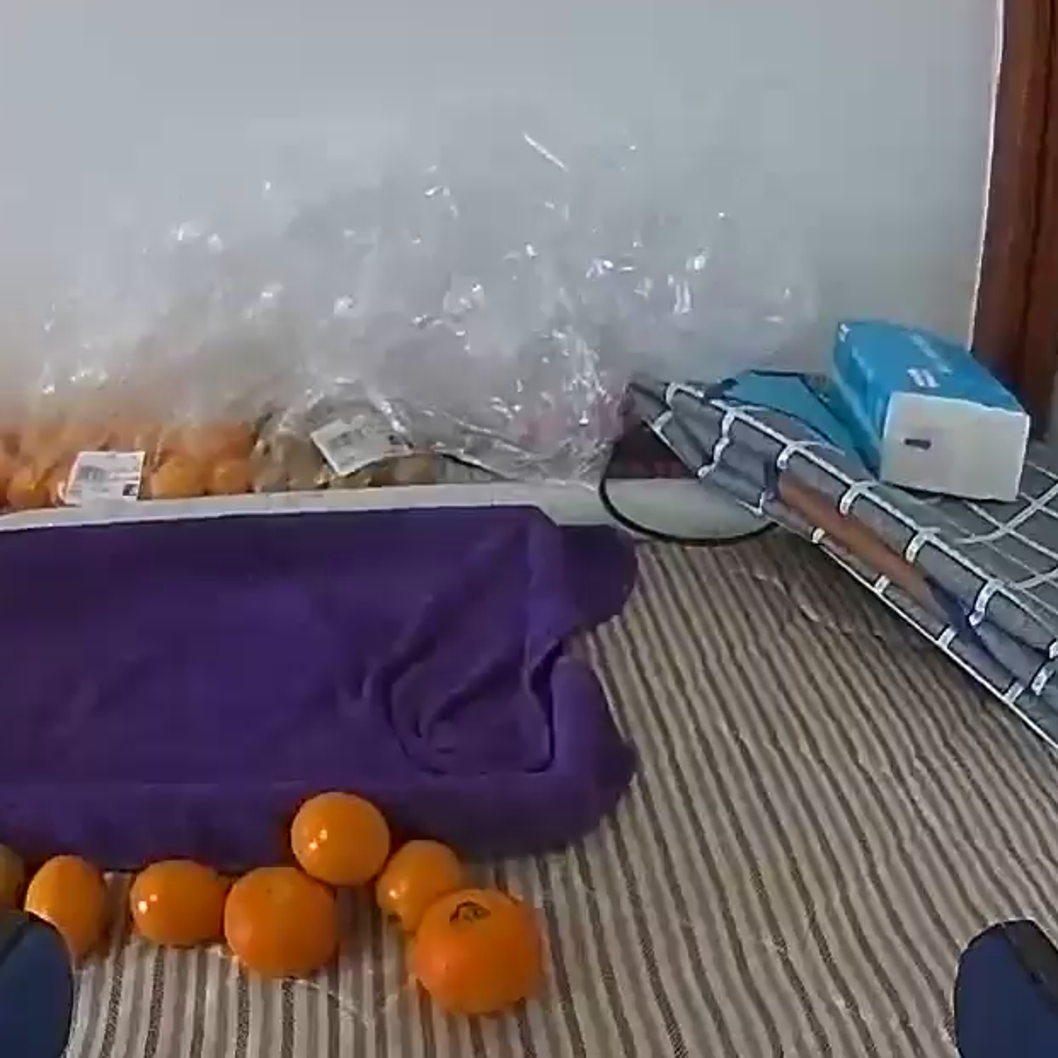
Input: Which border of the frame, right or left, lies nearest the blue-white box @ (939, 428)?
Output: right
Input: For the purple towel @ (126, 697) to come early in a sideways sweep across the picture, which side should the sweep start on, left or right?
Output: left
